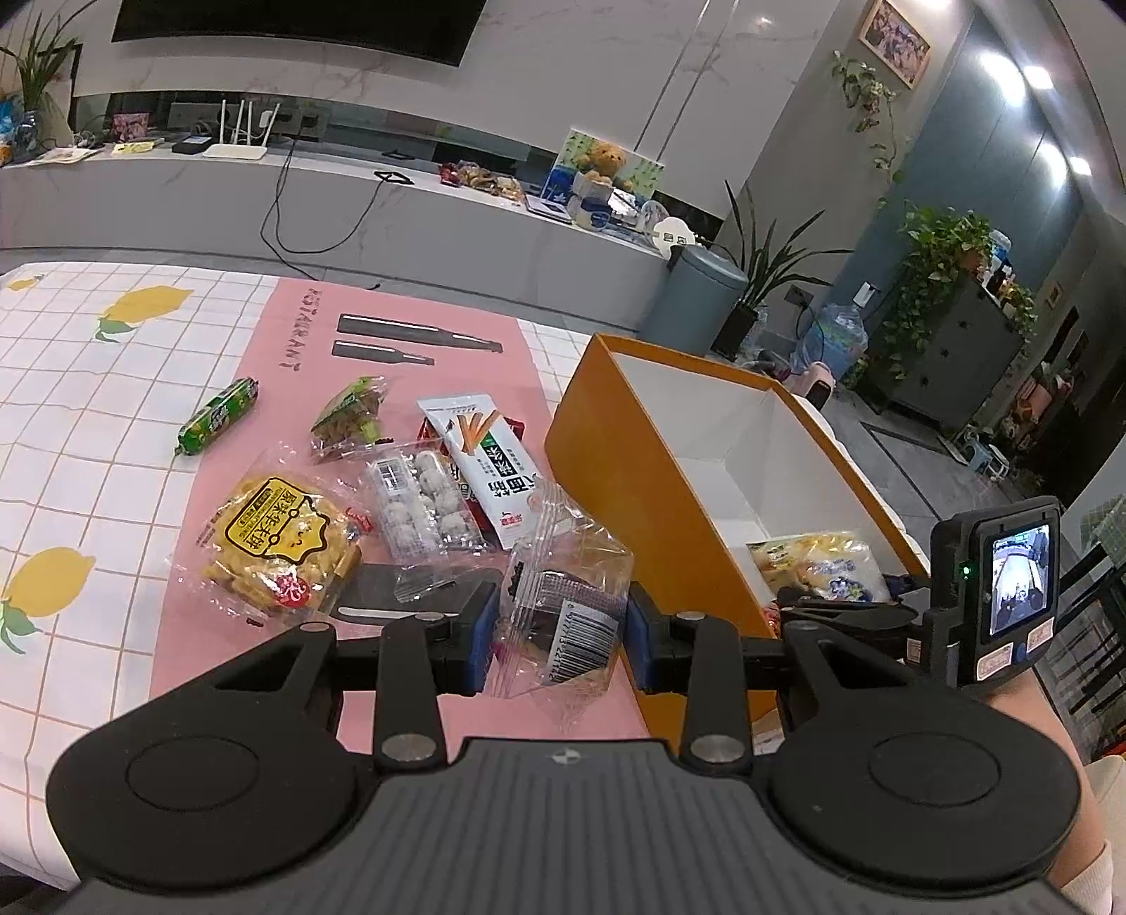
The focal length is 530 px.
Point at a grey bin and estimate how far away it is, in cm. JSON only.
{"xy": [701, 291], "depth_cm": 155.0}
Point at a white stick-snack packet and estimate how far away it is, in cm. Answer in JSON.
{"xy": [490, 459], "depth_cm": 35.7}
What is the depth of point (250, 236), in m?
1.214
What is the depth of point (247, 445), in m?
0.319
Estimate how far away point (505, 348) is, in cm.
55.0
